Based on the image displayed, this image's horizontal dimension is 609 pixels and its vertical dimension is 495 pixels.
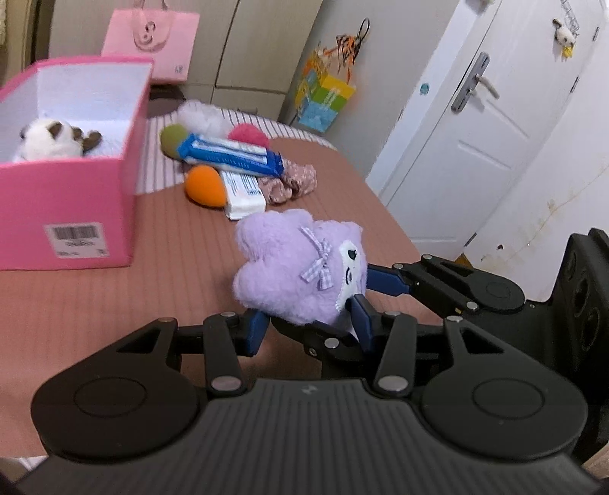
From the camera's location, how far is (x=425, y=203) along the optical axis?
1.033 meters

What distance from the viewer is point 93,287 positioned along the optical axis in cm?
18.2

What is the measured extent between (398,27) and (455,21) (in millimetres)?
196

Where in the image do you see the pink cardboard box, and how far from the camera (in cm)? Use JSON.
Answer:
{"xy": [72, 213], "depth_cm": 14.6}

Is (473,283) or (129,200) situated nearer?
(473,283)

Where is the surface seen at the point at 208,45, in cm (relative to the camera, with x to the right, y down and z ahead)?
(-37.1, -71.7, 84.8)

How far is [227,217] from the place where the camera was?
0.299 m

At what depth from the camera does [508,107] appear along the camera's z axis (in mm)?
776

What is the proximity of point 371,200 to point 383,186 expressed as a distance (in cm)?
47.1

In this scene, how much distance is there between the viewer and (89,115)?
31.2cm

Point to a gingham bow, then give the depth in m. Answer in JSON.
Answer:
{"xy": [325, 278], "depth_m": 0.145}

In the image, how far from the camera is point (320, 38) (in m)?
0.983

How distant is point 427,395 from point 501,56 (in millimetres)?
1002

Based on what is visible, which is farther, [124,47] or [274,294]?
[124,47]

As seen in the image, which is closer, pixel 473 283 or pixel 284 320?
pixel 284 320

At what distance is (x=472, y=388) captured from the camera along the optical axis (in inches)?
2.08

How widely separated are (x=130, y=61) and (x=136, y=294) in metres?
0.328

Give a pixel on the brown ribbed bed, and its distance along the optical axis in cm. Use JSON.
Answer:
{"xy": [114, 297], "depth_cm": 18.6}

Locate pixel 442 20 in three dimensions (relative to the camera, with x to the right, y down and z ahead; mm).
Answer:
(354, -564, 523)

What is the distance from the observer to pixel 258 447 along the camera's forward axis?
42mm
